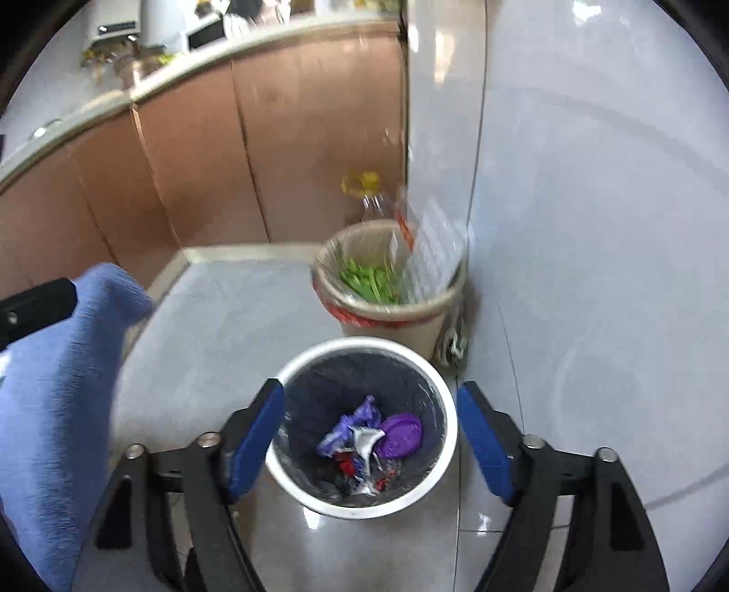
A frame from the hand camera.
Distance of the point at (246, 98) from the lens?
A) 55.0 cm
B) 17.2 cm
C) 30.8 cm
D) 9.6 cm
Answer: A
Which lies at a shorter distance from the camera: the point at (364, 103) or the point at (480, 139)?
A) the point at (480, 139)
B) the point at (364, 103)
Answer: A
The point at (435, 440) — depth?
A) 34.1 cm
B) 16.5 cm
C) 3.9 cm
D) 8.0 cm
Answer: A
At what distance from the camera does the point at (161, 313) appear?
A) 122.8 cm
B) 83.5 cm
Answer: B
